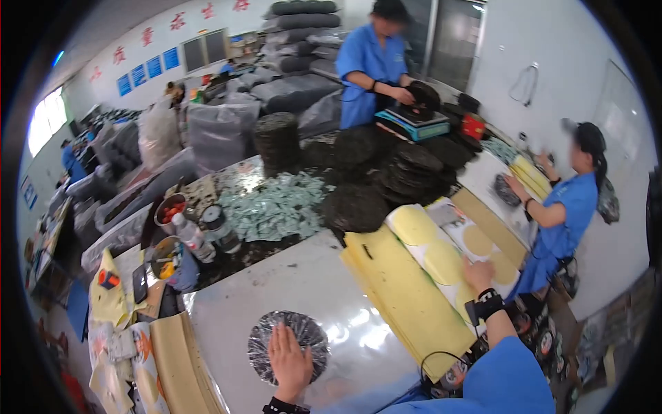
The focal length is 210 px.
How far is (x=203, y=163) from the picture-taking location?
1.457 meters

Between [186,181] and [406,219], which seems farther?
[186,181]

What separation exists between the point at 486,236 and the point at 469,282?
0.270 m

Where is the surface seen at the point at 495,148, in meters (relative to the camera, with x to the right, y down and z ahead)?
(1.059, -0.482, 1.098)

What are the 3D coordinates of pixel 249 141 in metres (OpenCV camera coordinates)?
(-0.638, -0.543, 1.311)

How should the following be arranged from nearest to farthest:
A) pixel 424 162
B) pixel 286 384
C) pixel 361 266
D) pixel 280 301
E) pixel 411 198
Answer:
pixel 286 384
pixel 280 301
pixel 361 266
pixel 424 162
pixel 411 198

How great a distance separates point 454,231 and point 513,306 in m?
0.628

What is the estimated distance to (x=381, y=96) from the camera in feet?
3.373

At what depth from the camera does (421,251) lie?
60.9cm

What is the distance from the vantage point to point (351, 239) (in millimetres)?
633

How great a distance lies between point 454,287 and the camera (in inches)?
20.54

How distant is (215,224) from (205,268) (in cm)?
18.3

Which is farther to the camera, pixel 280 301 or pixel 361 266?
pixel 361 266

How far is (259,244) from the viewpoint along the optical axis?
65.7 centimetres

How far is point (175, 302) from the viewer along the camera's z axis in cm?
48.6

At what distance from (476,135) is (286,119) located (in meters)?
1.113

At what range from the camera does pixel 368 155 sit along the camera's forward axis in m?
0.987

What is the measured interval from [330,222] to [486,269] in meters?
0.512

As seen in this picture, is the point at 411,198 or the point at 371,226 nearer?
the point at 371,226

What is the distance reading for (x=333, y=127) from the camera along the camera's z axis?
1.645m

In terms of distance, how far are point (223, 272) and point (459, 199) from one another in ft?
3.126

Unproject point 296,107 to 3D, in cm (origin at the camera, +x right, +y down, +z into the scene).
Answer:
(-36.0, -91.6, 153.5)

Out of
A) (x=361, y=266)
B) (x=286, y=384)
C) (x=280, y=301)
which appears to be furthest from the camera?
(x=361, y=266)
